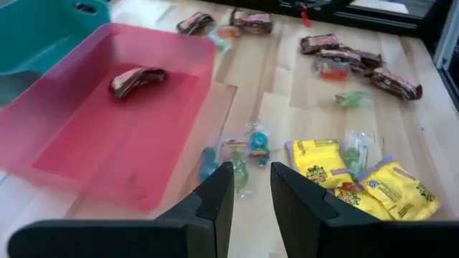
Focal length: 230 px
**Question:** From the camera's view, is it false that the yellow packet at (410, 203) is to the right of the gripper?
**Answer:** No

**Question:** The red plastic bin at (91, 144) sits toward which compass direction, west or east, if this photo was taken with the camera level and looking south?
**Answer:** East

